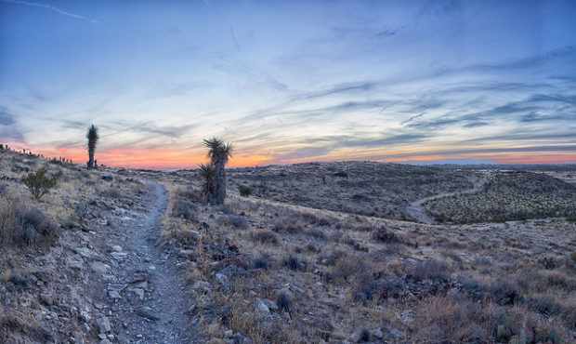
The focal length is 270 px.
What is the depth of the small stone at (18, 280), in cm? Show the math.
Edge pixels: (9, 278), (27, 282)
Real span ≈ 33.2 cm
Apparent span = √((27 - 9)² + (282 - 278)²) = 18 px
Distance = focal length × real span / apparent span = 270 × 33.2 / 18 = 498.0 cm
